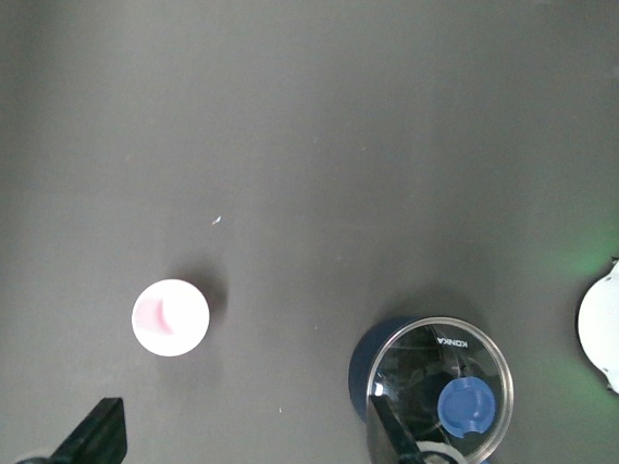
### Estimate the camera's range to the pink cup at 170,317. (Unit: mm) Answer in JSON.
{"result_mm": 460}

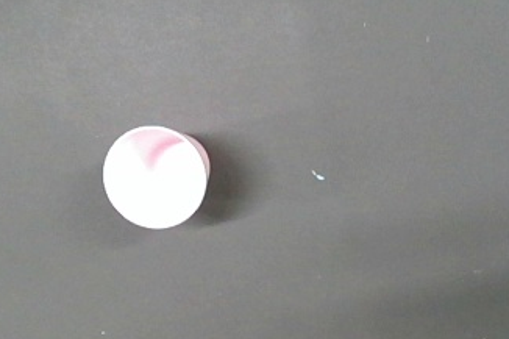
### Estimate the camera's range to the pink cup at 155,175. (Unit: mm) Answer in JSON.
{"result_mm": 469}

